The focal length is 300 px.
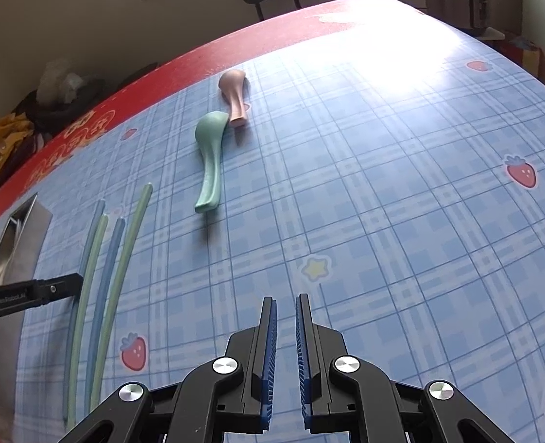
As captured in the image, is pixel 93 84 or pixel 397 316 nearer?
pixel 397 316

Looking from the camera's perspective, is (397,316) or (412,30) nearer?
(397,316)

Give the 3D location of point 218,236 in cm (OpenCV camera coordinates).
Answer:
(-3.8, 1.0, 20.6)

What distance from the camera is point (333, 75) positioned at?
28.6 centimetres

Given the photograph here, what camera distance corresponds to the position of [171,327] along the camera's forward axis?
0.578 ft

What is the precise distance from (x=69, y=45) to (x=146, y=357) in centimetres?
142.5

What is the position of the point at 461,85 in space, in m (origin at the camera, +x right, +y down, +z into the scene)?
(0.174, -0.130, 0.219)

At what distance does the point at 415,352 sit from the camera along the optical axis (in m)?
0.12

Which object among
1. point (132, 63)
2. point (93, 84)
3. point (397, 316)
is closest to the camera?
point (397, 316)

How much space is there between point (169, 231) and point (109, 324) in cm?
8.8

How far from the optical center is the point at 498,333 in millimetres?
109

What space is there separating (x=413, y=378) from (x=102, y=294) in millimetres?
230

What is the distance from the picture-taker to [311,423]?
0.06m

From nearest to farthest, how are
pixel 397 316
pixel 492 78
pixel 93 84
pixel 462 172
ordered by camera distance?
pixel 397 316 → pixel 462 172 → pixel 492 78 → pixel 93 84

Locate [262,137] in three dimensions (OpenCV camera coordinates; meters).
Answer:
(-0.009, -0.074, 0.258)

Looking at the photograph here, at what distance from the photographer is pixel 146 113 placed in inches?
15.60

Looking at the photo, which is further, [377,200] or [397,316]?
[377,200]

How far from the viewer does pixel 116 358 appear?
6.89 inches

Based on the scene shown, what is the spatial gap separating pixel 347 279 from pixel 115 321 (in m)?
0.17

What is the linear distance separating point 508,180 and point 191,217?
0.762 ft

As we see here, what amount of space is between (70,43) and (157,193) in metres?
1.29

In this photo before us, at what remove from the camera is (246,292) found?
0.570 ft

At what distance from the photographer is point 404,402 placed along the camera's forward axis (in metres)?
0.06
